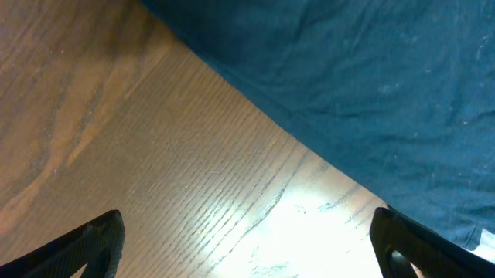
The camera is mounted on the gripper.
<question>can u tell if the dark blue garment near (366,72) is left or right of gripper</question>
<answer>Right, I think.</answer>
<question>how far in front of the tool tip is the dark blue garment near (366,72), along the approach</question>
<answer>0.143 m more.</answer>
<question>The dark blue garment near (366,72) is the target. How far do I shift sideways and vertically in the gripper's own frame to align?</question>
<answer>You'd move 0.101 m to the right and 0.034 m up.</answer>
